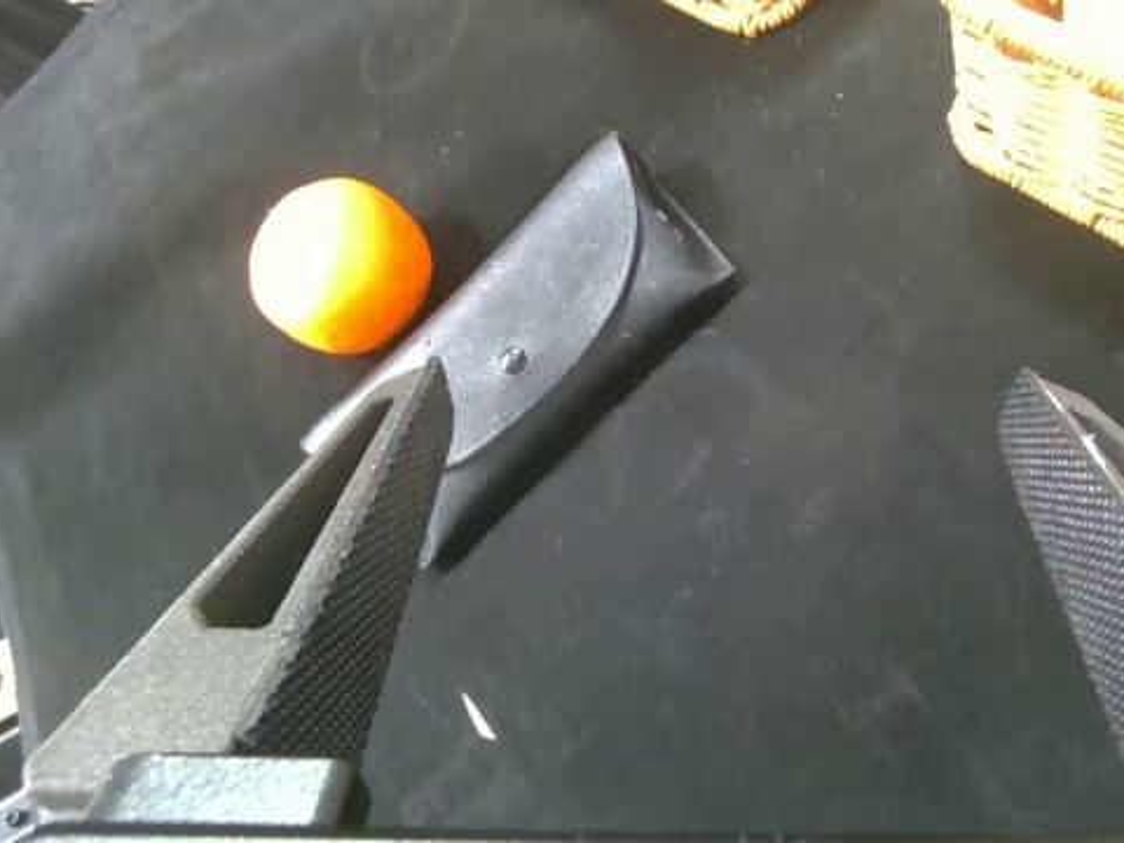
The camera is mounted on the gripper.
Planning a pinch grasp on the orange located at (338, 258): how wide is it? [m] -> 0.073m.
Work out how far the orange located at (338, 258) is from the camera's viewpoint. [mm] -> 309mm.
